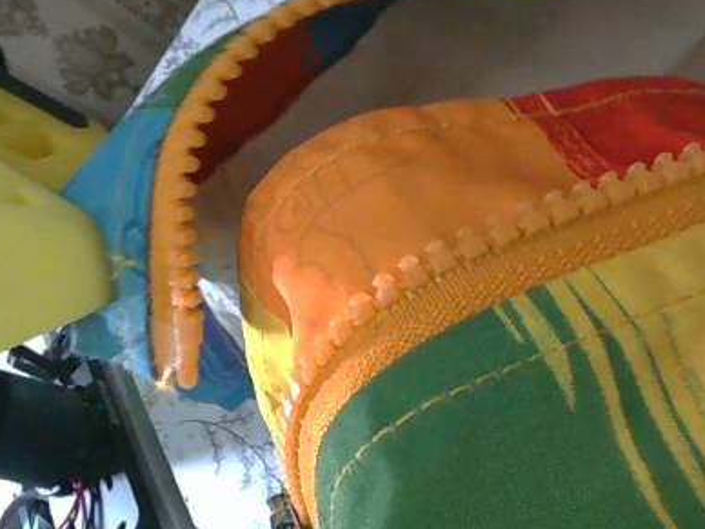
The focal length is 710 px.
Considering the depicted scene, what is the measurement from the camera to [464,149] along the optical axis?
0.291 feet

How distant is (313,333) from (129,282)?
42 mm

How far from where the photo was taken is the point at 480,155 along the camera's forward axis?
3.46 inches

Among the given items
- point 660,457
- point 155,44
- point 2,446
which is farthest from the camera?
point 155,44

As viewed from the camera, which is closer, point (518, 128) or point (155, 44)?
point (518, 128)

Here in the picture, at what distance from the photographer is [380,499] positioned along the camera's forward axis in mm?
66

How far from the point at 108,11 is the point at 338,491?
25.29 inches

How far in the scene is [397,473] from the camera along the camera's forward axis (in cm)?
6.6

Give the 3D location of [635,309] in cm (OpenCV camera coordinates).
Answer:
(2.7, 0.4, 6.9)

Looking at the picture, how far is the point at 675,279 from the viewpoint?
0.229 feet

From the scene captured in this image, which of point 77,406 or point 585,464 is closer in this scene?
point 585,464

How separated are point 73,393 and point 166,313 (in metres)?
0.362

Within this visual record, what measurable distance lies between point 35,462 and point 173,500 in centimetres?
9.3

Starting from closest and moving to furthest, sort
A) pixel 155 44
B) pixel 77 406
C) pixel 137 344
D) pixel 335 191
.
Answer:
pixel 335 191 → pixel 137 344 → pixel 77 406 → pixel 155 44

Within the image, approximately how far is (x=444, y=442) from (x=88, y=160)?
0.077m

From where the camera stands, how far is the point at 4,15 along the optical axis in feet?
1.929

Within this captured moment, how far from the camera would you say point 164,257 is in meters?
0.101

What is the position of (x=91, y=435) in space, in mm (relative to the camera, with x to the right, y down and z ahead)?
(-156, 102, 414)

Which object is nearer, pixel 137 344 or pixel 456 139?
pixel 456 139

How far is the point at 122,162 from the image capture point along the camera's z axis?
10.6 centimetres

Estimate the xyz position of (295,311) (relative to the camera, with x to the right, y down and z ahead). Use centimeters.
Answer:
(-0.7, 0.6, 8.5)

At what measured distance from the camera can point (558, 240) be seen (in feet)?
0.245
